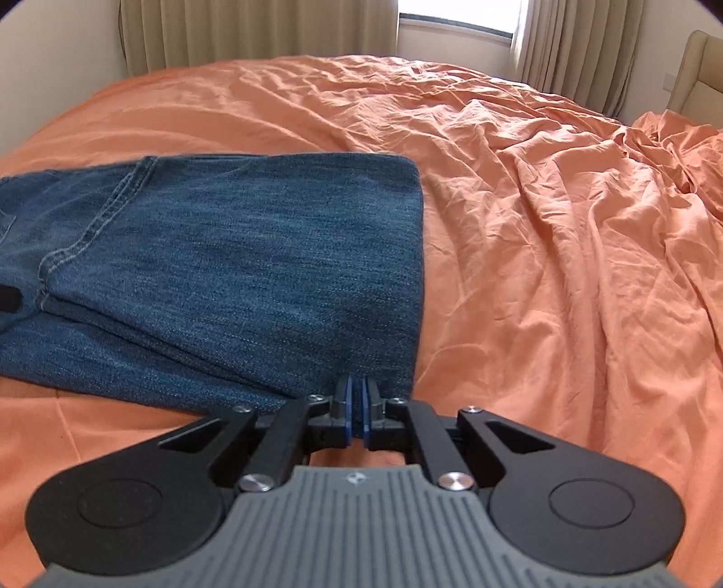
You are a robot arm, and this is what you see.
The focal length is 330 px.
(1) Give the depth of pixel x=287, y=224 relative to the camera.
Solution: 8.7 inches.
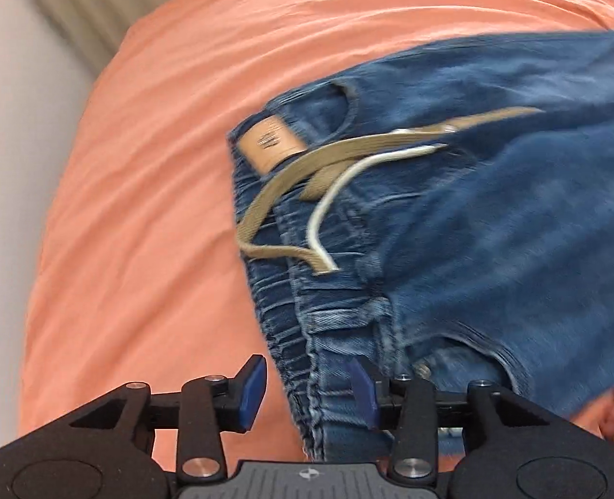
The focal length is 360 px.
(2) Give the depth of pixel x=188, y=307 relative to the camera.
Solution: 10.4 inches.
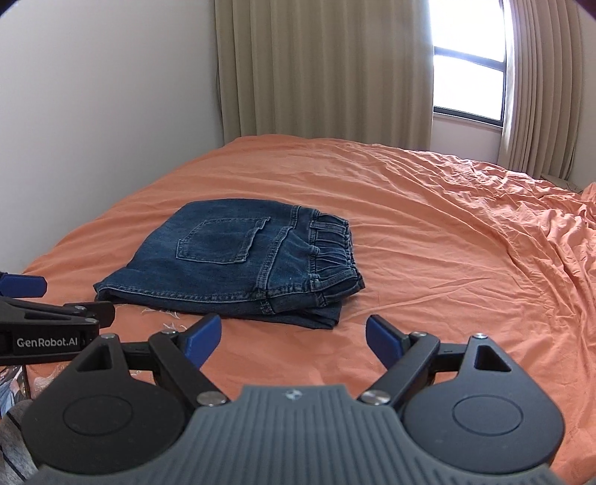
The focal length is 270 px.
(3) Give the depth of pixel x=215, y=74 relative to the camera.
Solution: 61.5 inches.
